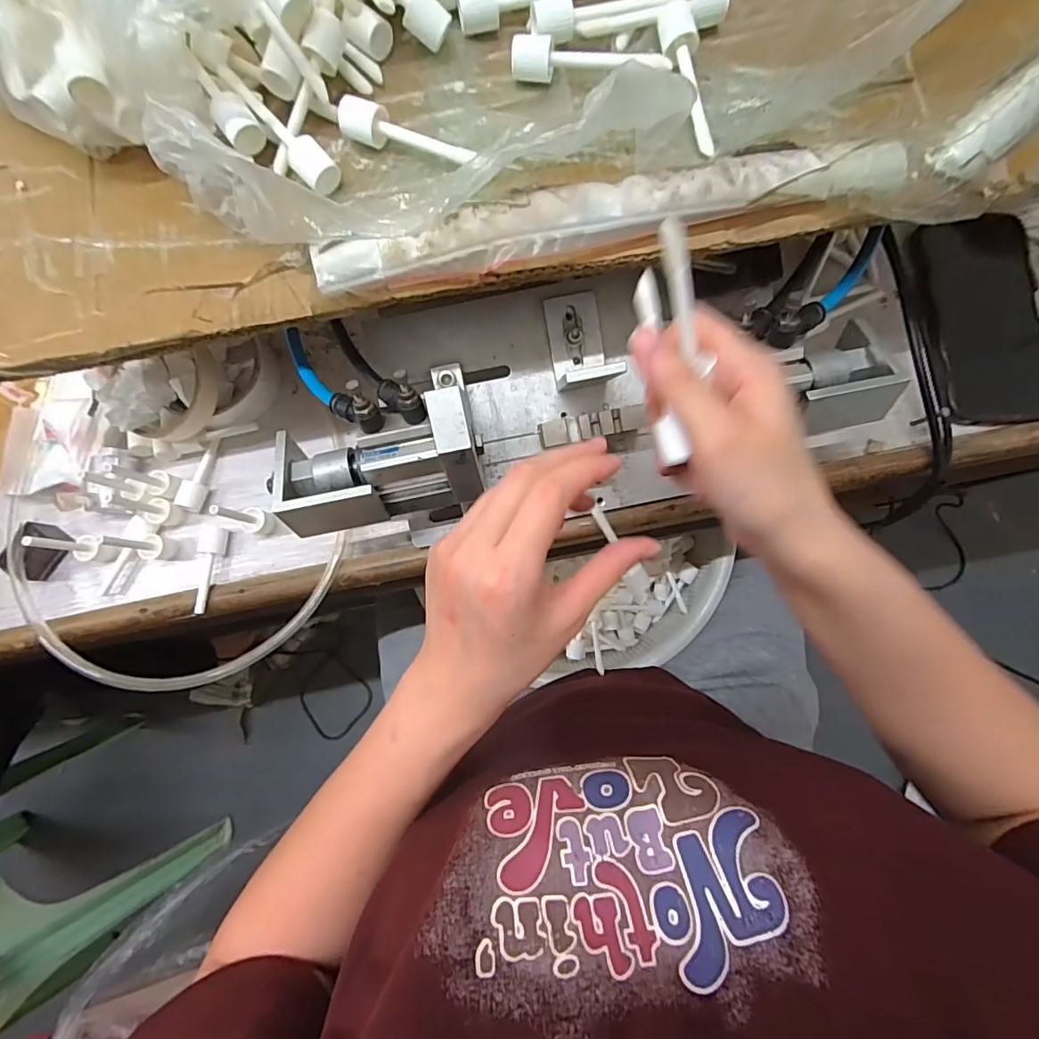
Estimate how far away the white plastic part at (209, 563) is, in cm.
38.0
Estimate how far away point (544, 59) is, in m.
0.259
